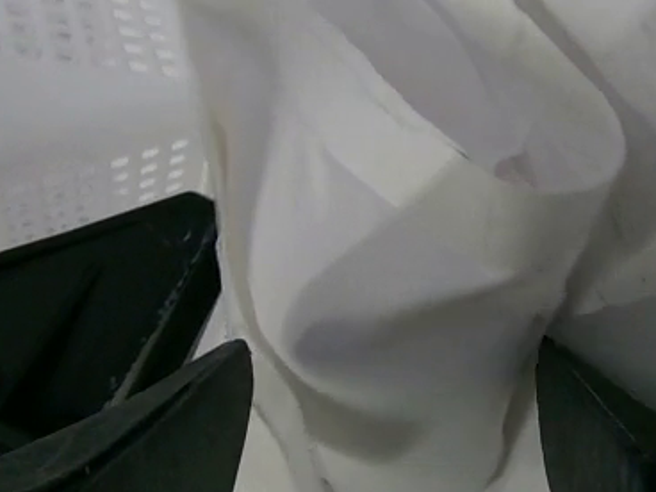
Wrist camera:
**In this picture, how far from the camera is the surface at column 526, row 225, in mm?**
About 114 mm

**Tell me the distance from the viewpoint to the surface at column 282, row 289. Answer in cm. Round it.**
About 15 cm

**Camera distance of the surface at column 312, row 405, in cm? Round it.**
About 15 cm

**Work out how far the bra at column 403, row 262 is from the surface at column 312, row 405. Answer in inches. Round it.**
About 2 in

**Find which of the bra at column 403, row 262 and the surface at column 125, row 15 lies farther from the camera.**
The surface at column 125, row 15

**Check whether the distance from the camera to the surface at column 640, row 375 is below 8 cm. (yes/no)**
No

